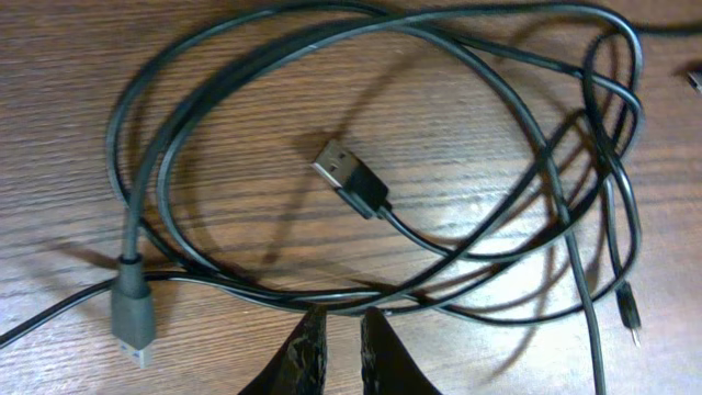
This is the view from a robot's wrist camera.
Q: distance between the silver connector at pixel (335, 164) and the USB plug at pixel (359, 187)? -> 0.5 in
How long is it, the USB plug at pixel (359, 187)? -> 1.2 in
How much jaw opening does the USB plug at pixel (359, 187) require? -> 0.6 in
